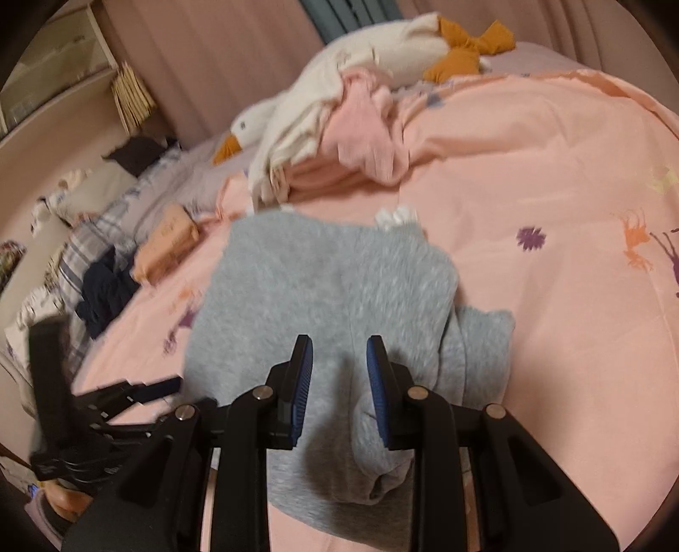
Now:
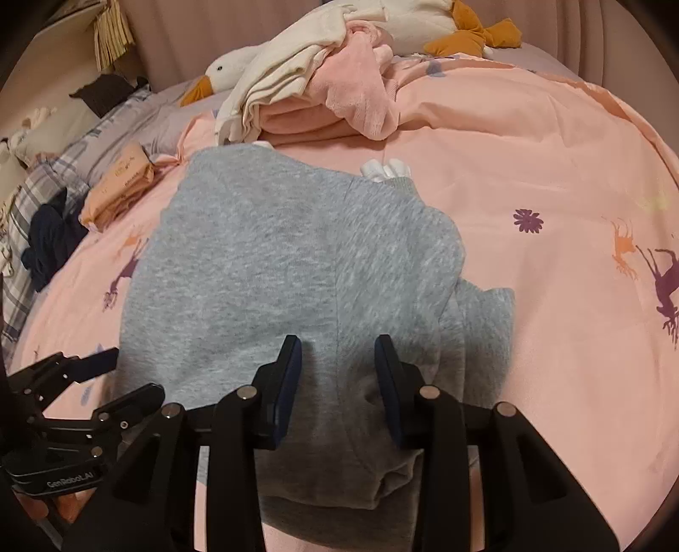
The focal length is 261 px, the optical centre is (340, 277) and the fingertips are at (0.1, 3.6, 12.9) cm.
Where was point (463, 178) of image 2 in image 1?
[470, 208]
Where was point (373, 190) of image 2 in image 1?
[378, 237]
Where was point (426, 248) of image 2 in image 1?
[422, 275]
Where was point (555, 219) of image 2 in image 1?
[558, 229]
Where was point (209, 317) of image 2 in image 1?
[253, 352]
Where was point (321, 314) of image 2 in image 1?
[339, 342]
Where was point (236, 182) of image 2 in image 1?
[268, 245]
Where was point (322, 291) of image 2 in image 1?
[338, 324]
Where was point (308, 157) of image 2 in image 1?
[330, 211]
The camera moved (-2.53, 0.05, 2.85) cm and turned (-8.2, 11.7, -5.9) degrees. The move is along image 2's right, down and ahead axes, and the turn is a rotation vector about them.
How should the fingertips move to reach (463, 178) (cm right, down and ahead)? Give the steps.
In image 1: (470, 208)
Lens distortion: large, but it has little effect on this depth
Corrected for the turn = (470, 208) rotated by (8.2, -11.7, 5.9) degrees = (421, 184)
Parallax in x = 421 − 463 = -42 px
Pixels from centre = 421 − 340 = 81 px
Depth = (focal length × move right − pixels from centre × move ahead) ÷ parallax = (261 × (-2.53) − 81 × 2.85) ÷ (-42) = (-660.33 − 230.85) ÷ (-42) = -891.18 ÷ (-42) = 21.2 cm
Right of the camera ≈ 11.5 cm
Down from the camera ≈ -9.2 cm
Offset = (right, down, depth) − fingertips = (11.5, -9.2, 21.2) − (0.1, 3.6, 12.9) = (11.4, -12.8, 8.3) cm
If I closed now, would that point be between the fingertips? no
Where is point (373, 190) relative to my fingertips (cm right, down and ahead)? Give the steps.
In image 1: (378, 237)
Lens distortion: small
Corrected for the turn = (378, 237) rotated by (8.2, -11.7, 5.9) degrees = (331, 200)
Parallax in x = 331 − 373 = -42 px
Pixels from centre = 331 − 340 = -9 px
Depth = (focal length × move right − pixels from centre × move ahead) ÷ parallax = (261 × (-2.53) − (-9) × 2.85) ÷ (-42) = (-660.33 − (-25.65)) ÷ (-42) = -634.68 ÷ (-42) = 15.1 cm
Right of the camera ≈ 2.0 cm
Down from the camera ≈ -5.3 cm
Offset = (right, down, depth) − fingertips = (2.0, -5.3, 15.1) − (0.1, 3.6, 12.9) = (1.9, -8.9, 2.2) cm
If I closed now, would that point be between the fingertips? no
